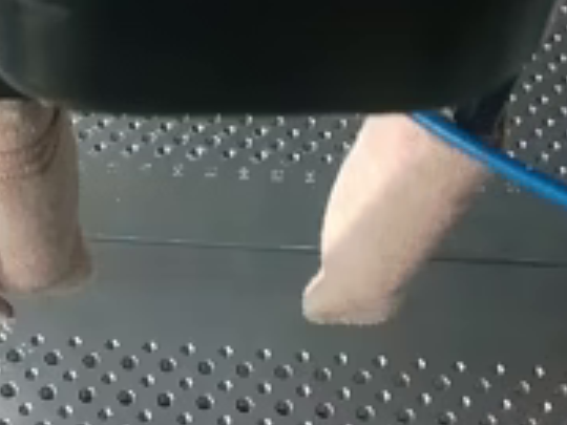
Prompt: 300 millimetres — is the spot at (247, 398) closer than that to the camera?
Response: No.

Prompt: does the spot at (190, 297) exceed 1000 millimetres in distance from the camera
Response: No.

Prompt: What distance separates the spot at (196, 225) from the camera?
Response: 551 millimetres.

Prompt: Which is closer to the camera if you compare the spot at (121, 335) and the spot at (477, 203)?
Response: The spot at (121, 335).

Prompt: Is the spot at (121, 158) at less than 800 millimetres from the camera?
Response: Yes.

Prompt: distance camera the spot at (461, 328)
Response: 529 millimetres.

